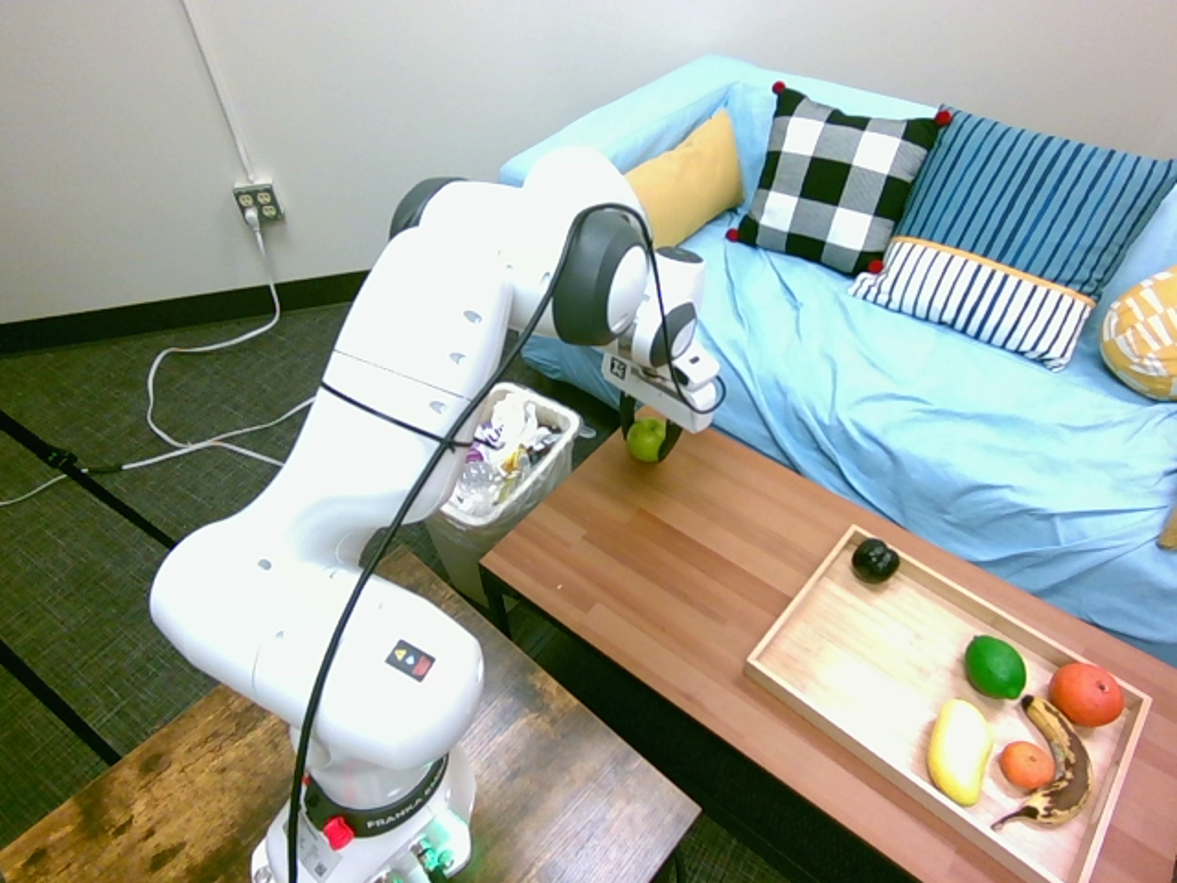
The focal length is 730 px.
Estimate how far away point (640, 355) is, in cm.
95.2
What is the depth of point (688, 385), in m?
1.041
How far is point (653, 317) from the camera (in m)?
0.931
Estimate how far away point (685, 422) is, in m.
1.097
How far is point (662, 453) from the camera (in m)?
1.173
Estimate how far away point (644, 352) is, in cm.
94.5
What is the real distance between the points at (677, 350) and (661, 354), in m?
0.031
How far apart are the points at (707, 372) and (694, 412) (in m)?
0.062
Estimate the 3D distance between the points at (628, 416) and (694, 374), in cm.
18.6
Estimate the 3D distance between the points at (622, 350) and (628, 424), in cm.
26.3
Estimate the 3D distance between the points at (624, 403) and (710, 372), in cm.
18.3
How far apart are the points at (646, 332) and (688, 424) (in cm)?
21.1
